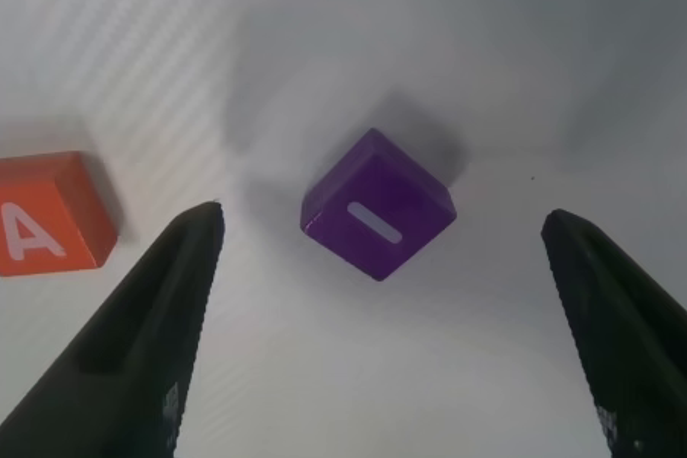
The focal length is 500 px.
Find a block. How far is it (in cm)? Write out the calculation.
Position in the image: (375, 212)
Opposite edges: (332, 169), (417, 251)
Size in pixels = √((417 - 332)² + (251 - 169)²) = 118 px
Physical size ≈ 3.1 cm
Distance from the camera = focal length × physical size / size in pixels = 500 × 3.1 / 118 = 13.1 cm
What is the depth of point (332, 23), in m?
0.112
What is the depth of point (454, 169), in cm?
13.5
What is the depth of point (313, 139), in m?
0.129
